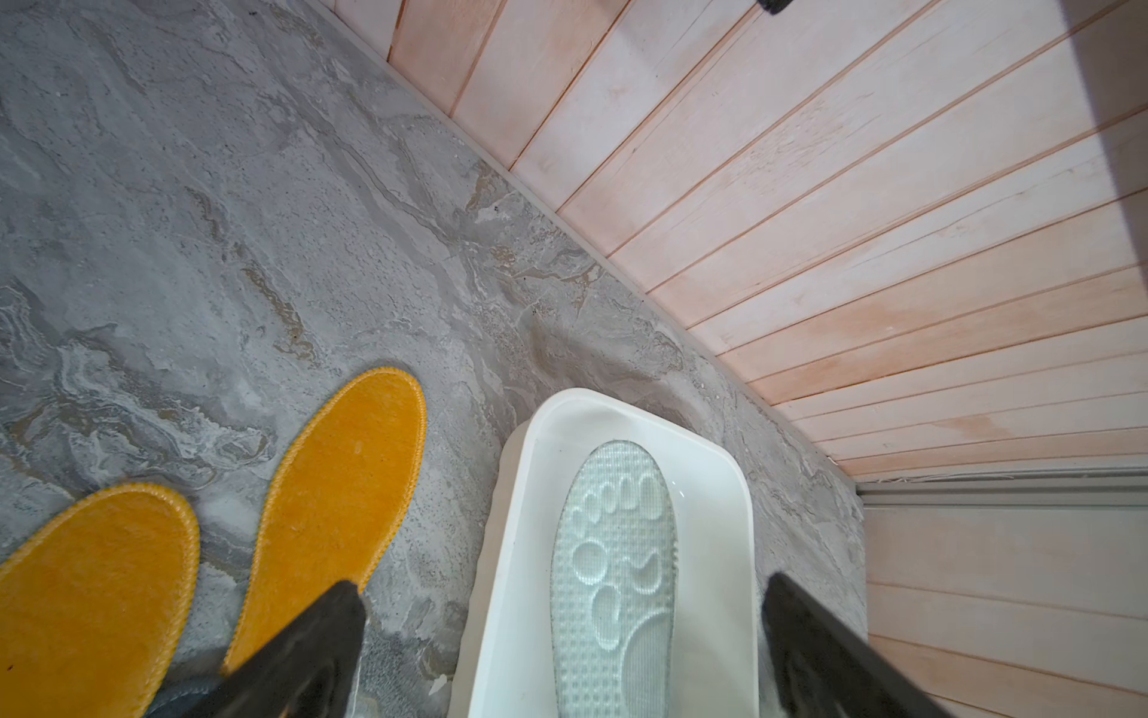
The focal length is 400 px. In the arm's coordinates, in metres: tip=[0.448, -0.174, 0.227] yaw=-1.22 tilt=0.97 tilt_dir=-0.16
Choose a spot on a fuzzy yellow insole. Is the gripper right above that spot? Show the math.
Fuzzy yellow insole: at (336, 504)
Where the gripper would land: (378, 548)
Error right in the picture ≈ -0.027 m
Error up in the picture ≈ 0.024 m
Picture right, in the arm's axes = (cos(yaw), sin(yaw)) = (cos(-1.22), sin(-1.22)) = (0.344, -0.939)
Picture up, in the arm's axes = (-sin(yaw), cos(yaw)) = (0.939, 0.344)
Move = error right * picture right + error up * picture up = -0.027 * (0.344, -0.939) + 0.024 * (0.939, 0.344) = (0.013, 0.034) m
New position = tip + move = (0.448, -0.174) + (0.013, 0.034) = (0.461, -0.140) m
Length of the move = sqrt(0.013^2 + 0.034^2) = 0.036 m
Lined up (within 0.02 m)? 0.036 >= 0.02, so no
